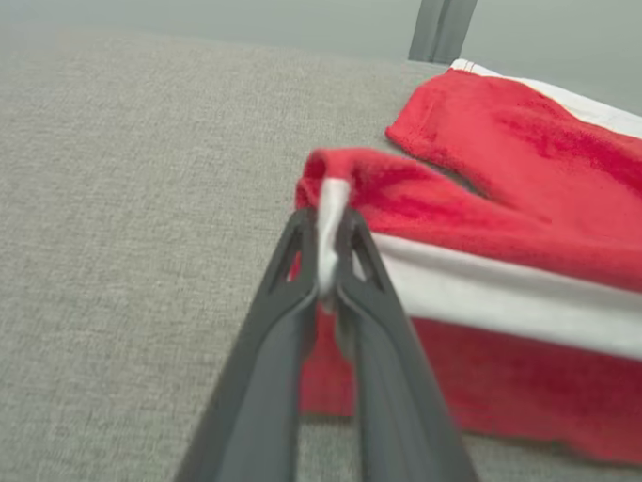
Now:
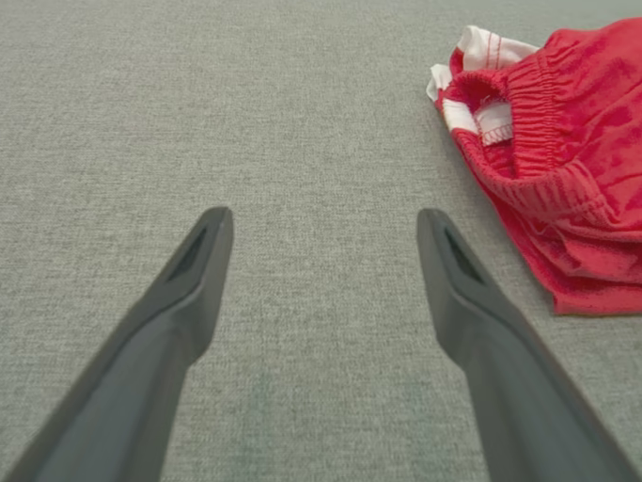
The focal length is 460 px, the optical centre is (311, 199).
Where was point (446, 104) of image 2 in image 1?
moved
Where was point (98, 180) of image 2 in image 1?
[194, 285]
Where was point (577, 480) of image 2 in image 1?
on the gripper
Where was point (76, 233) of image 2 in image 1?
[172, 353]
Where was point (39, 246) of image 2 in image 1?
[133, 365]
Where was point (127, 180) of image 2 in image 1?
[225, 288]
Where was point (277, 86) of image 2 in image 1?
hidden
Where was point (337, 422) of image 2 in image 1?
out of view
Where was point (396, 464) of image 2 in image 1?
out of view
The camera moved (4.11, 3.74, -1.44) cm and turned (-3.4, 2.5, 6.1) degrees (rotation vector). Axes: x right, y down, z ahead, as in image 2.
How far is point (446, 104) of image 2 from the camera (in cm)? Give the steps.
Same point in image 1: it moved, so can't triangulate
Estimated depth ~ 21.6 cm
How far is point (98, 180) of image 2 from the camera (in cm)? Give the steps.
Same point in image 1: (194, 285)
Lens distortion: small
Corrected for the turn = (194, 285) rotated by (3.4, -2.5, -6.1) degrees = (182, 271)
Parallax in y = 271 - 180 = 91 px
Pixels from centre = 271 - 199 = 72 px
Depth = (focal length * move down - pixels from centre * move ahead) / parallax = (460 * 3.74 - 72 * (-1.44)) / 91 = (1720.4 - (-103.68)) / 91 = 1824.08 / 91 = 20.0 cm
